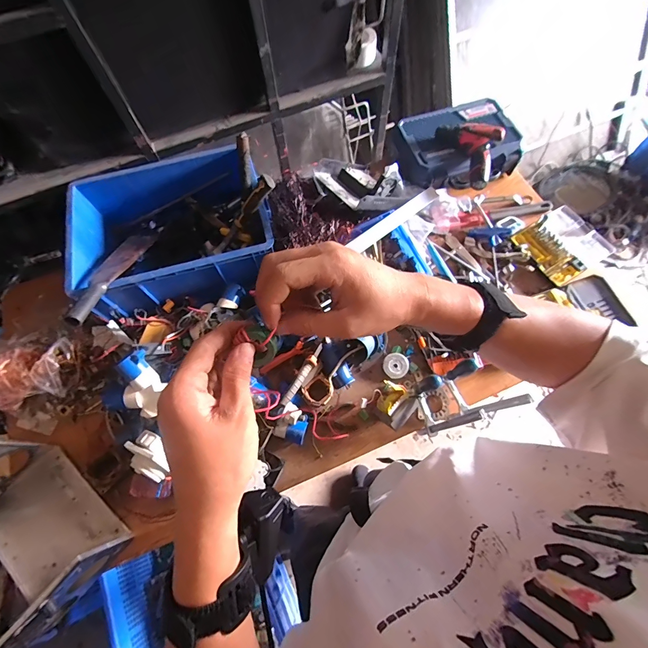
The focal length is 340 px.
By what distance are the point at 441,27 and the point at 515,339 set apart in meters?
1.87

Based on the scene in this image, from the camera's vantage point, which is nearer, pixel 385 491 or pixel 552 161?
pixel 385 491

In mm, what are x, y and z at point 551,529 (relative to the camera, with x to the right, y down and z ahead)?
(174, 158, 259)

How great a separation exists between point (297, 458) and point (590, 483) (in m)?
0.61

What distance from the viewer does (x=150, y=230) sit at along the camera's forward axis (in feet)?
3.19

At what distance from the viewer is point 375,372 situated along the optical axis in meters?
0.86

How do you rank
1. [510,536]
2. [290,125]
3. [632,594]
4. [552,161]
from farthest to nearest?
[552,161]
[290,125]
[510,536]
[632,594]

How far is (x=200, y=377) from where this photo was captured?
0.757ft

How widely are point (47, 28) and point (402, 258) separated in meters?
0.87

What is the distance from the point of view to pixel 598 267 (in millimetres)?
1980

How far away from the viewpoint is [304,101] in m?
0.99

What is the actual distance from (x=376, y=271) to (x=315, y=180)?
2.393 ft

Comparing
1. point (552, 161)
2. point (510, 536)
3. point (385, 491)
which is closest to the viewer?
point (510, 536)

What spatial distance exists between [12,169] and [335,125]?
107.5 centimetres

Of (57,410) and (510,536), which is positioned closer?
(510,536)

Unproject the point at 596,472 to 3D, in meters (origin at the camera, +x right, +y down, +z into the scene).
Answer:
(0.226, 0.123, 0.280)

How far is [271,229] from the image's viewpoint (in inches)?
32.08

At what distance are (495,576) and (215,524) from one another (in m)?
0.20

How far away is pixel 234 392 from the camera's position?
0.762ft

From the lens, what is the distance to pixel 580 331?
31.1 cm

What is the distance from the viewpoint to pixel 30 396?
0.84 metres

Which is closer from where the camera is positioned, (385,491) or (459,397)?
(385,491)

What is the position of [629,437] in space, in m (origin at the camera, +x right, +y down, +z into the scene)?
(0.241, 0.089, 0.267)
